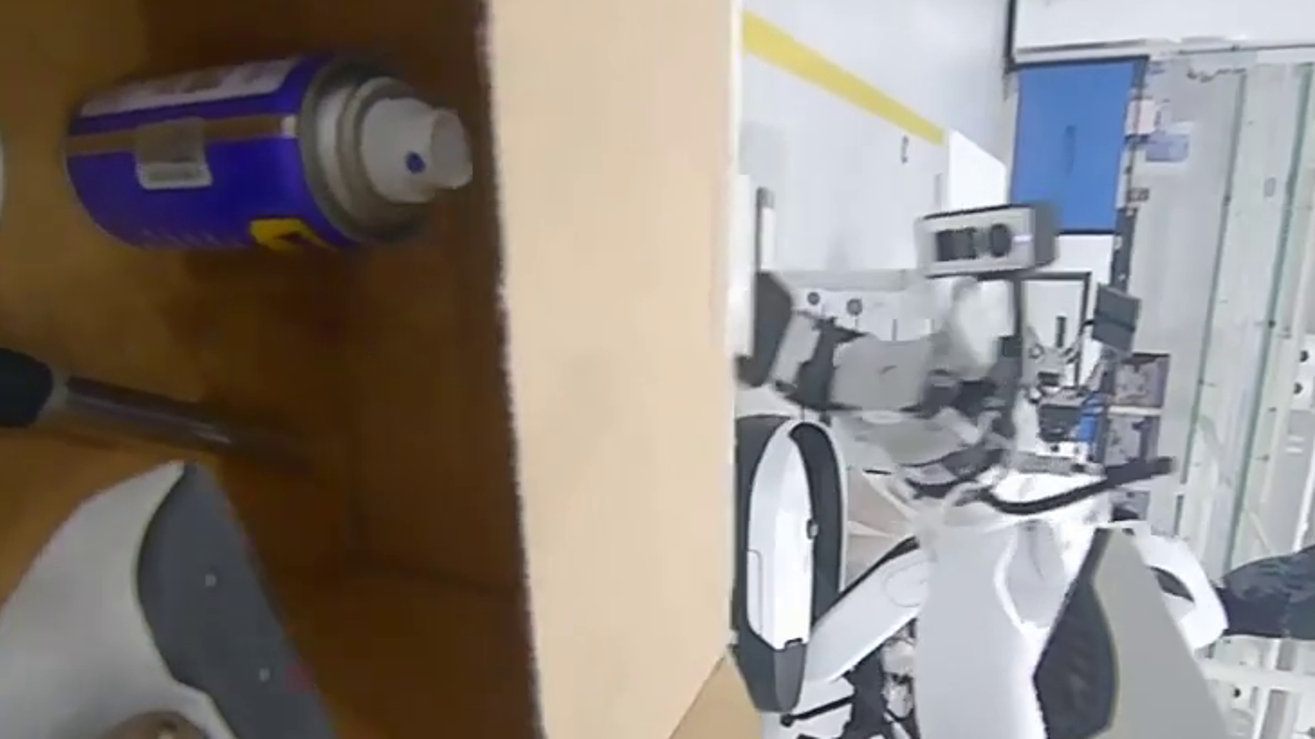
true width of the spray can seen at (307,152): 4.1 centimetres
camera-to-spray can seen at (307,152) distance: 18.4 centimetres
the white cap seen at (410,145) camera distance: 18.6 centimetres
